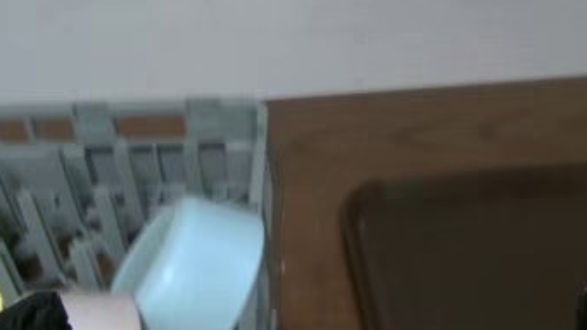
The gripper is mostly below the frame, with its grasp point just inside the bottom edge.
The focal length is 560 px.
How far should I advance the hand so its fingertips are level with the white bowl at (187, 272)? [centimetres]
Roughly 15.8 centimetres
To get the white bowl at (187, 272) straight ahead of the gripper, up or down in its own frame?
Down
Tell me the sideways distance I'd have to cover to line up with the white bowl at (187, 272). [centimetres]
Left: 6.7 centimetres
